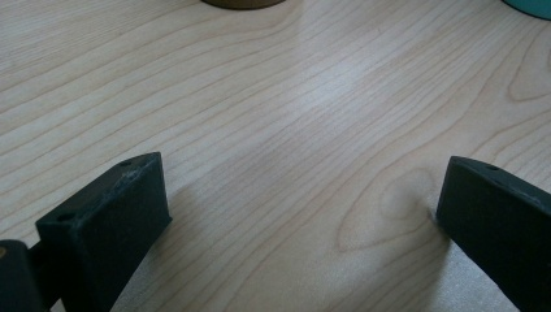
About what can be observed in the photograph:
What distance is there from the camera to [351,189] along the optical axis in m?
0.098

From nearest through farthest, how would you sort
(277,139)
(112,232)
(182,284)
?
(112,232), (182,284), (277,139)

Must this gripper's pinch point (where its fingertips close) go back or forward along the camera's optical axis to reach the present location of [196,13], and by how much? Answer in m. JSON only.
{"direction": "forward", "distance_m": 0.024}

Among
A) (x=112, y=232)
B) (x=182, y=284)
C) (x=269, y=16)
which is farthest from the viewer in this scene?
(x=269, y=16)

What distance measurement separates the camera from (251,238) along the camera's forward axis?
0.091m

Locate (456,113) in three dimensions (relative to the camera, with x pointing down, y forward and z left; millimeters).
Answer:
(-17, 112, -73)

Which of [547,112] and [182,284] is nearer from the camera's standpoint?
[182,284]

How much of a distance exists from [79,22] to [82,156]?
0.075 m

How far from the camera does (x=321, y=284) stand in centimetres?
8.5

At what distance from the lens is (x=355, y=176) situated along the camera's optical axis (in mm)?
100

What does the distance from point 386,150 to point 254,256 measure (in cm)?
6.1

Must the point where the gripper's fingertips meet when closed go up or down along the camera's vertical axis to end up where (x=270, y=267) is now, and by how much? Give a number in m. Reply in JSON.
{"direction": "down", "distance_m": 0.028}

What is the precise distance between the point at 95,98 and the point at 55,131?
0.064ft

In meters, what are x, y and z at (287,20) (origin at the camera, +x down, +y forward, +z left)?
(-0.065, 0.135, -0.007)

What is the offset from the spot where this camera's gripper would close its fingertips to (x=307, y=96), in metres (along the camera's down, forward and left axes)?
(-0.031, 0.003, -0.003)

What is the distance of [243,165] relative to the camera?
0.334 ft

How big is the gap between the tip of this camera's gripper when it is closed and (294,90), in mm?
34

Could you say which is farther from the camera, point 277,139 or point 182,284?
point 277,139

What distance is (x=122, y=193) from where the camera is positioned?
6.4cm

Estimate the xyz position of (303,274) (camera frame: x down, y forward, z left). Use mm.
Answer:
(37, 86, -9)

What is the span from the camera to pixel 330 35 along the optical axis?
13.0cm

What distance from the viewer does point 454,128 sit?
0.109 m

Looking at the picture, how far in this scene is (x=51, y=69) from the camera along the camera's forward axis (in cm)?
12.1

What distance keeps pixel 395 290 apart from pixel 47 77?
15.7 centimetres

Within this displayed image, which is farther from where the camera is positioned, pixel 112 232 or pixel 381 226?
pixel 381 226

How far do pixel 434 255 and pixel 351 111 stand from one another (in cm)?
5.8

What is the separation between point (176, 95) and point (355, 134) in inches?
2.90
